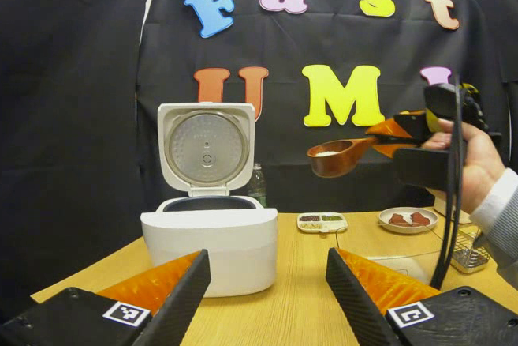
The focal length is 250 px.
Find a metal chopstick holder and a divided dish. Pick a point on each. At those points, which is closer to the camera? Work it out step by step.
Metal chopstick holder: at (469, 257), depth ≈ 36.5 cm
Divided dish: at (322, 221), depth ≈ 74.6 cm
Compare the depths: 36.5 < 74.6
Closer to the camera: metal chopstick holder
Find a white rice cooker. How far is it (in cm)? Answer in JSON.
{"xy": [209, 242], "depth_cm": 32.9}
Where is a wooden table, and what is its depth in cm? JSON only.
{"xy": [280, 329], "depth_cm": 26.8}
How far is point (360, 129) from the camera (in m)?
0.97
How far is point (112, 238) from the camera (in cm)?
78.7
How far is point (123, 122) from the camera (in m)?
0.90
